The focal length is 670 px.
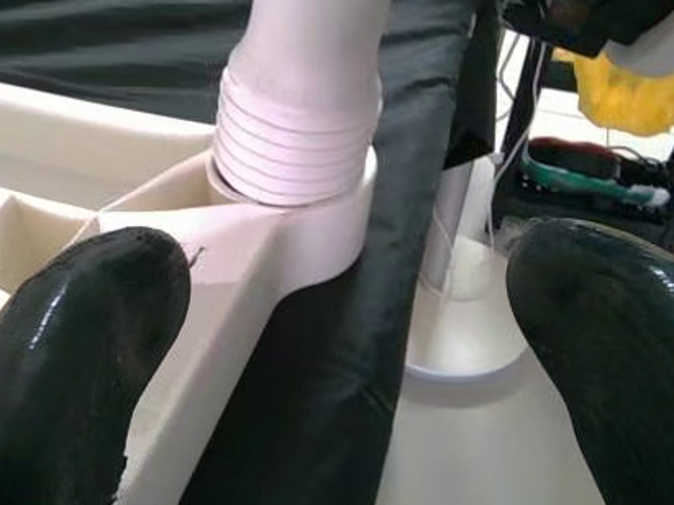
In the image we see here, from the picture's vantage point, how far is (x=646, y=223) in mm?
1251

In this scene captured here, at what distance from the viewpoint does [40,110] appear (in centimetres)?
23.2

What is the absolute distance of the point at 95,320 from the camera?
0.238 ft

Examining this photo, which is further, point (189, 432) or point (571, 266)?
point (189, 432)

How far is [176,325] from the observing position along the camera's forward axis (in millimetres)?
103

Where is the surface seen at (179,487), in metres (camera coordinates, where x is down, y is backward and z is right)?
(0.057, -0.163, -0.038)

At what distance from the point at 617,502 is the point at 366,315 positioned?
0.141 metres

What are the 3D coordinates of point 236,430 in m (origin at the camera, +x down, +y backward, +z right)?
(0.048, -0.181, -0.027)

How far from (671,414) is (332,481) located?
0.393ft

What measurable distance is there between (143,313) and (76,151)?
169mm

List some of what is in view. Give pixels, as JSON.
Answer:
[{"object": "corner socket", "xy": [300, 145]}]

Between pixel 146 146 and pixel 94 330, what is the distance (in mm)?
173

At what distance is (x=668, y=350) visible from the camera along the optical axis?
0.071 m

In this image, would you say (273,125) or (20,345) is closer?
(20,345)

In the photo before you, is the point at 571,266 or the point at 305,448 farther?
the point at 305,448

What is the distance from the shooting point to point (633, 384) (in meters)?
0.075

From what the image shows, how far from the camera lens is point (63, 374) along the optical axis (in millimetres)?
64

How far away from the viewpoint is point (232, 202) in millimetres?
206
